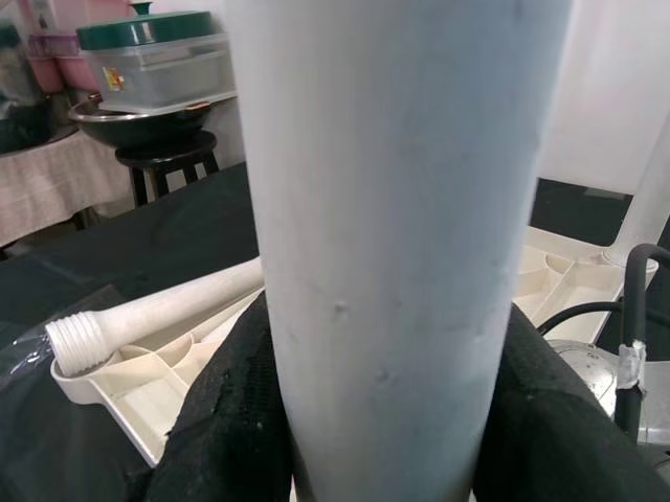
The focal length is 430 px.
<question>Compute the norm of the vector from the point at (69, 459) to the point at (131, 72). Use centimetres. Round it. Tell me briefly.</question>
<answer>The Euclidean distance from the point at (69, 459) to the point at (131, 72) measures 83 centimetres.</answer>
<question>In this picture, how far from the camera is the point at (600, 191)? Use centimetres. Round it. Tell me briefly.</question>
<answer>Looking through the camera, the point at (600, 191) is about 68 centimetres away.</answer>
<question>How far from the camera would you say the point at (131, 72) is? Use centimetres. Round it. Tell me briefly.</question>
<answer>The point at (131, 72) has a depth from the camera of 89 centimetres.</answer>
